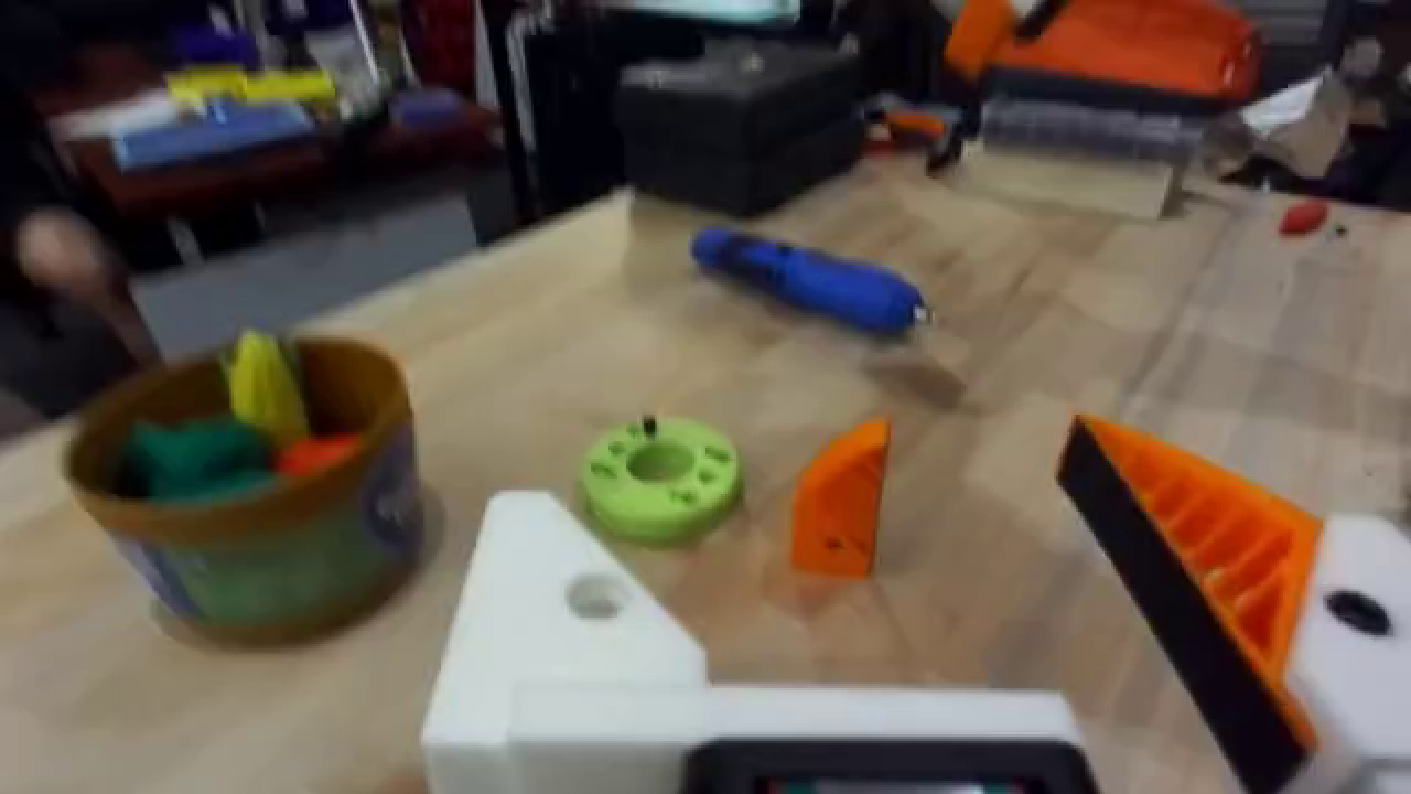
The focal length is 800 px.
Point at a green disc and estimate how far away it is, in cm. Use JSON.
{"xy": [658, 477], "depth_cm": 46.1}
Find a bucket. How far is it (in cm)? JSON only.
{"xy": [272, 563], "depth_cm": 32.9}
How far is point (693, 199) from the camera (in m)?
0.81
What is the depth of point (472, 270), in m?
0.71
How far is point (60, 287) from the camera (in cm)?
162.1
